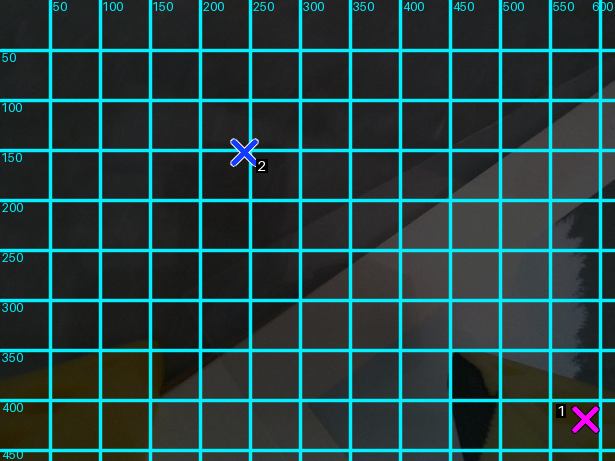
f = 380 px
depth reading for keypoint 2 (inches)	3.6
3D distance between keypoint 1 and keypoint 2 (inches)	3.4
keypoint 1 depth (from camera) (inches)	2.6
